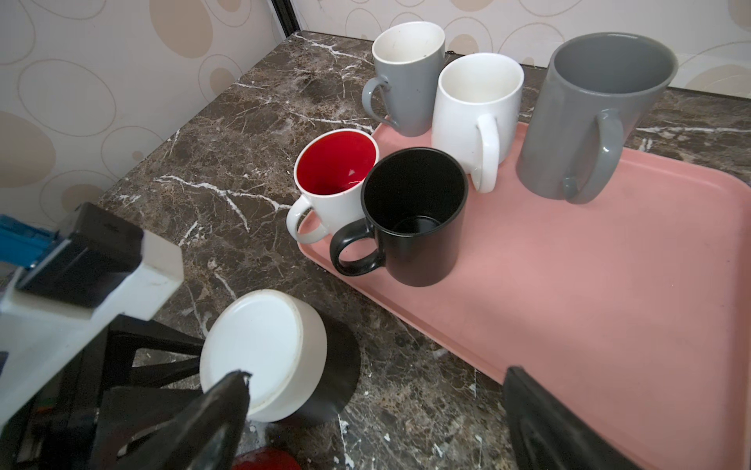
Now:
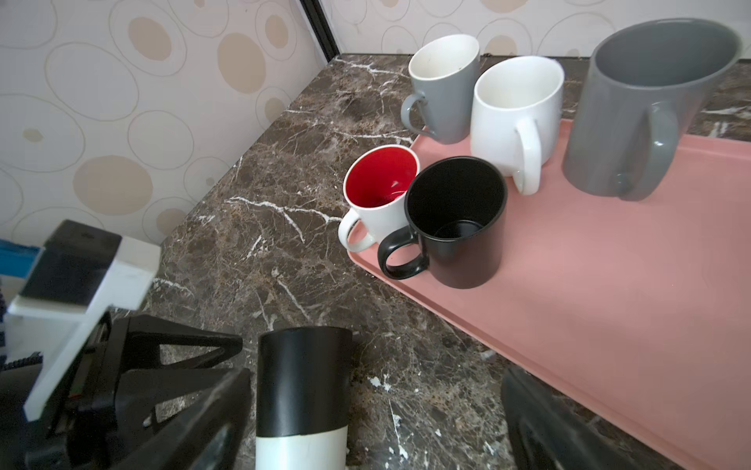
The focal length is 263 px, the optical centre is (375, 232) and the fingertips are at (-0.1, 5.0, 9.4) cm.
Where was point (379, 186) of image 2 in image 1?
[334, 173]
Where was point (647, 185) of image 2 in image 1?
[592, 190]
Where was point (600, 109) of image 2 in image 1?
[556, 112]
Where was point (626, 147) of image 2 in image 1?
[576, 152]
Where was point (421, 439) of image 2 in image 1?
[368, 446]
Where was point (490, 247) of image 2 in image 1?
[447, 245]
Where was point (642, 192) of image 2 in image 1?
[587, 197]
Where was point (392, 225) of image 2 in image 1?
[347, 216]
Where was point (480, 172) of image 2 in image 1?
[441, 165]
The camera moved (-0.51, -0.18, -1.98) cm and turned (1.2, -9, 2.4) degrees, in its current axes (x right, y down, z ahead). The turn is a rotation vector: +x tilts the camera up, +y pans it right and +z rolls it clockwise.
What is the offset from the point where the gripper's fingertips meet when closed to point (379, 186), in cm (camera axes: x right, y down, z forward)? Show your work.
Match in image 1: (334, 173)
Lens distortion: small
Corrected for the turn = (334, 173) rotated by (-1.2, 9, -2.4) degrees = (373, 180)
Shift in x = 373 − 379 = -6 px, too small to triangulate
Estimated depth ≈ 31.9 cm
Right of the camera ≈ 0.5 cm
Down from the camera ≈ -5.2 cm
Offset = (right, down, depth) − fingertips = (0.5, -5.2, 31.9) − (-0.1, 5.0, 9.4) = (0.6, -10.2, 22.5) cm
Between the fingers? no
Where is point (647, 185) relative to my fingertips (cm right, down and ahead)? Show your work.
Match in image 1: (592, 190)
Lens distortion: small
Corrected for the turn = (592, 190) rotated by (-1.2, 9, -2.4) degrees = (669, 178)
Shift in x = 669 − 647 = 22 px
Pixels from centre = 669 − 375 = 294 px
Depth = (focal length × move right − pixels from centre × move ahead) / shift = (263 × (-0.51) − 294 × (-1.98)) / 22 = (-134.13 − (-582.12)) / 22 = 447.99 / 22 = 20.4 cm
Right of the camera ≈ 21.1 cm
Down from the camera ≈ -3.4 cm
Offset = (right, down, depth) − fingertips = (21.1, -3.4, 20.4) − (-0.1, 5.0, 9.4) = (21.2, -8.4, 11.0) cm
Between the fingers? no
